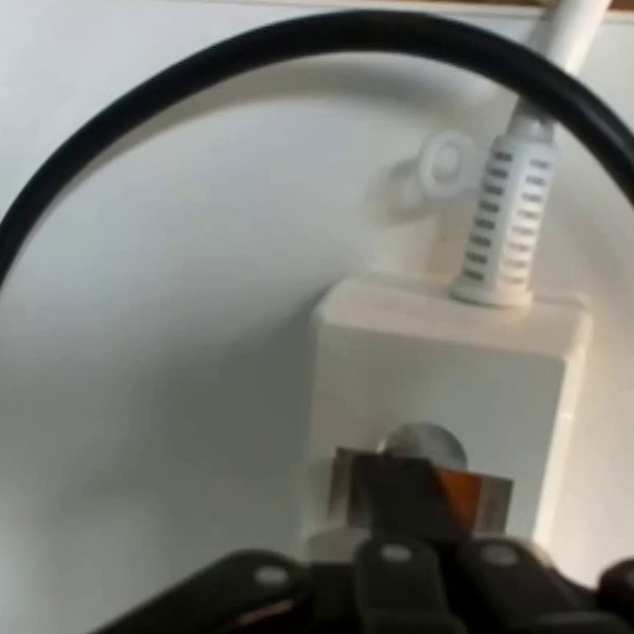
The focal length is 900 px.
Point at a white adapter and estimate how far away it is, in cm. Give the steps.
Location: (430, 358)
Edges: (313, 374), (571, 424)
Apparent size = sqrt((571 - 313)^2 + (424 - 374)^2) = 263 px
True size: about 4.9 cm
Depth = focal length * true size / apparent size = 900 * 4.9 / 263 = 16.8 cm
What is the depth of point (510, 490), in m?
0.17
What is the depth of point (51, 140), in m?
0.21
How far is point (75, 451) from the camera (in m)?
0.24
